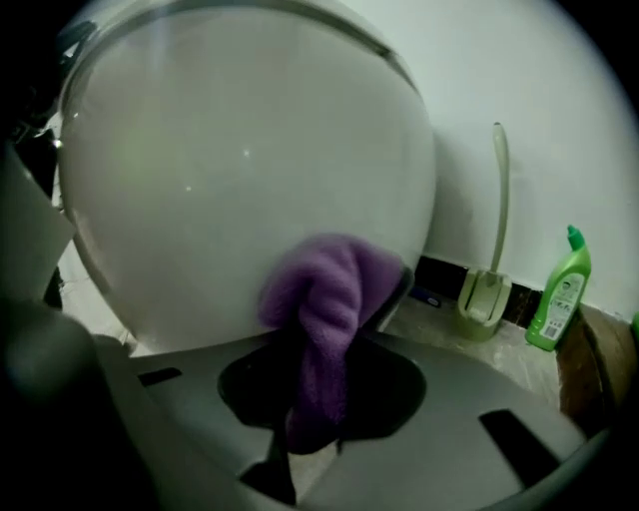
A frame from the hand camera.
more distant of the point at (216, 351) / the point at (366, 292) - the point at (366, 292)
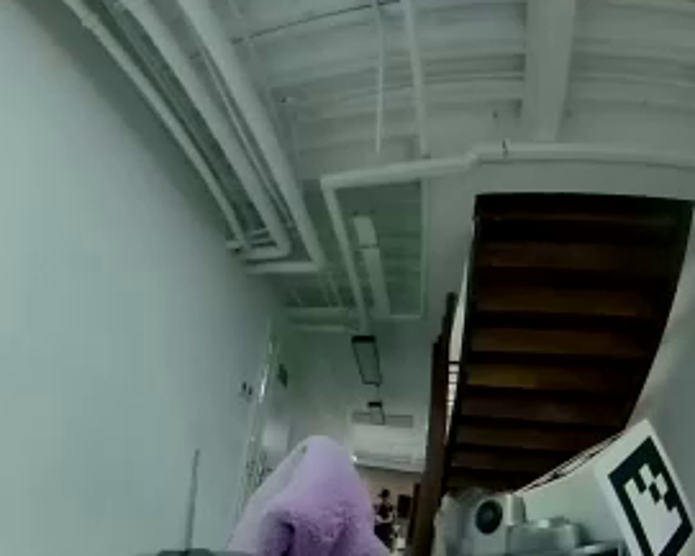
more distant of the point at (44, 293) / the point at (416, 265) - the point at (416, 265)
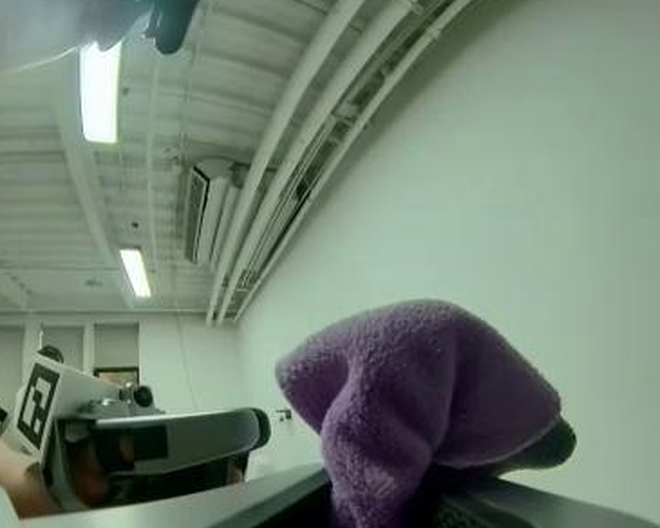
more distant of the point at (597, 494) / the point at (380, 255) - the point at (380, 255)
